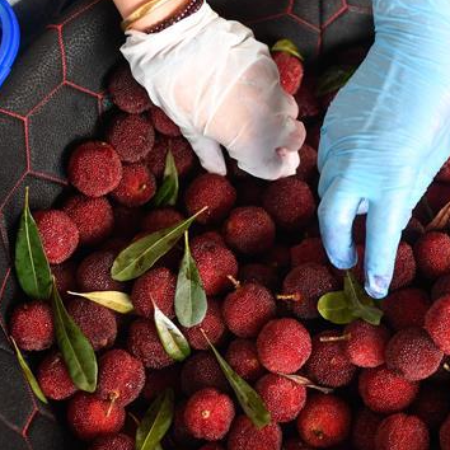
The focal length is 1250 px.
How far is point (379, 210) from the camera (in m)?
0.638
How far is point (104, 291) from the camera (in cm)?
67.2
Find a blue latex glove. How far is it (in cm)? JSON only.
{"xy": [394, 118], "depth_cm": 65.7}
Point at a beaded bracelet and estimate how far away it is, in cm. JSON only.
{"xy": [155, 4], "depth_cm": 66.6}
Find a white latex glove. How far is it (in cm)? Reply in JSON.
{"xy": [220, 93], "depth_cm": 68.9}
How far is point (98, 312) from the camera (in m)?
0.664
